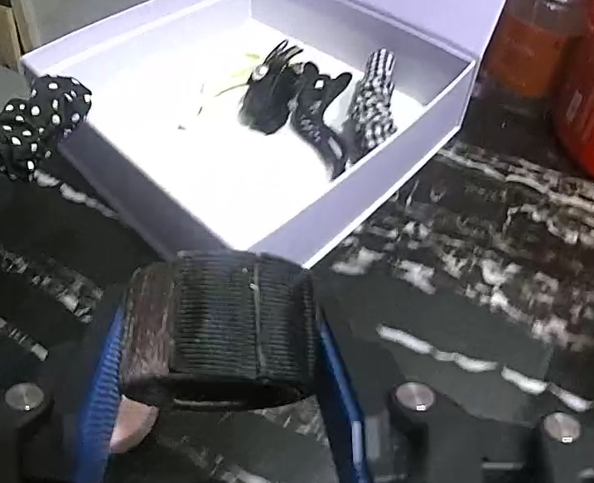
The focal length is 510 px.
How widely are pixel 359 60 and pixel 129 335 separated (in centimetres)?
33.7

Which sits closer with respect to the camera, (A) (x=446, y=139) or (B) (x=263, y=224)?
(B) (x=263, y=224)

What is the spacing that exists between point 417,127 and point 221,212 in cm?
12.5

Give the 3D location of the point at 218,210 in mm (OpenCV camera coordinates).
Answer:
(-46, -18, 298)

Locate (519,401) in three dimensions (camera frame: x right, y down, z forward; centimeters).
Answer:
(11.5, 8.4, 23.5)

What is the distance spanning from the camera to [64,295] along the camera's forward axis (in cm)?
25.2

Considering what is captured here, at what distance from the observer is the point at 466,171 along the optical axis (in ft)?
1.103

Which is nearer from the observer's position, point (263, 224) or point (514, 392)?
point (514, 392)

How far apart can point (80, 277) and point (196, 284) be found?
0.189 meters

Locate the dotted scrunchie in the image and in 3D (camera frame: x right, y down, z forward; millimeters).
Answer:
(31, 123), at (-92, -40, 157)

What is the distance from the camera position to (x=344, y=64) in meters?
0.396

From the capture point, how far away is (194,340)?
95 mm

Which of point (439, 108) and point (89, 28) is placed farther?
point (89, 28)

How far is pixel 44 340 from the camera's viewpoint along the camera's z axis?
0.770 ft

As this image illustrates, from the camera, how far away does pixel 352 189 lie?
26.1 centimetres

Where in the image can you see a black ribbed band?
(221, 321)

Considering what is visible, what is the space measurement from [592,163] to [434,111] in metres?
0.146

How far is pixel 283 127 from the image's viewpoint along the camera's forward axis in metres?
0.344

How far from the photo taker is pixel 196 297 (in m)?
0.099
